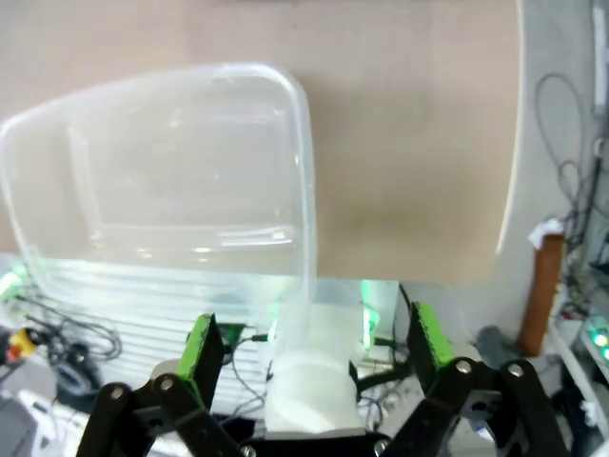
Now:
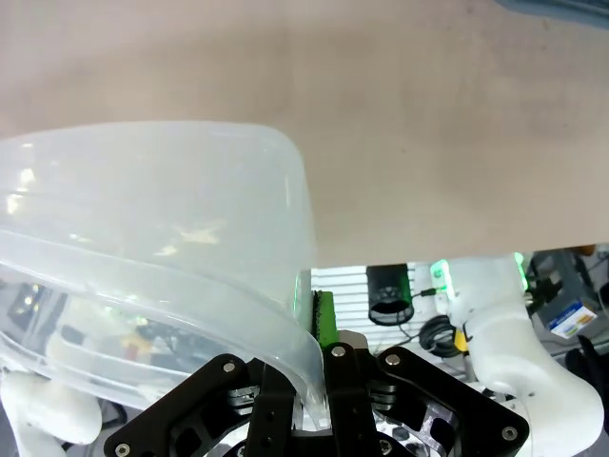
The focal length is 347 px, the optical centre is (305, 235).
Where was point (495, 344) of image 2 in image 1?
[284, 386]
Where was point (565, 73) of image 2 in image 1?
[325, 46]
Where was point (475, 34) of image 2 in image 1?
[217, 21]
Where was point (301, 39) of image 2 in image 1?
[95, 43]
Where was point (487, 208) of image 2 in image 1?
[255, 209]
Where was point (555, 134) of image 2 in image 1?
[323, 117]
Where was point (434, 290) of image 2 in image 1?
[265, 337]
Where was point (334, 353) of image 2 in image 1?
on the gripper
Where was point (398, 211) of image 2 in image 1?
[165, 203]
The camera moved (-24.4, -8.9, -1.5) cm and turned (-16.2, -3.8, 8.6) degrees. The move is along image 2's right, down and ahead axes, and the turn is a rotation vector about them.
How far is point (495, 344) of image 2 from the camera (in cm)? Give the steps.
Same point in image 1: (284, 386)
Lens distortion: too large to triangulate
Depth by eye ≈ 41.5 cm
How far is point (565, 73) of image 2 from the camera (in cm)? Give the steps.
Same point in image 1: (325, 46)
Lens distortion: too large to triangulate
Depth by eye ≈ 23.5 cm
